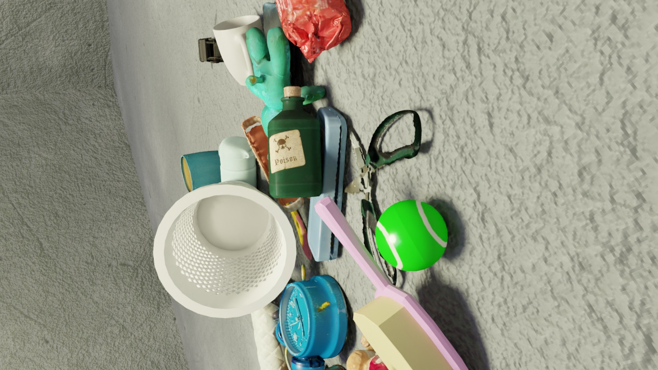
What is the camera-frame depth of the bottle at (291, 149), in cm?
56.7
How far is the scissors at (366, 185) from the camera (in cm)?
49.9
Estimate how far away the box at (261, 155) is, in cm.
70.9
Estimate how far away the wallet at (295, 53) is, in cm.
65.6
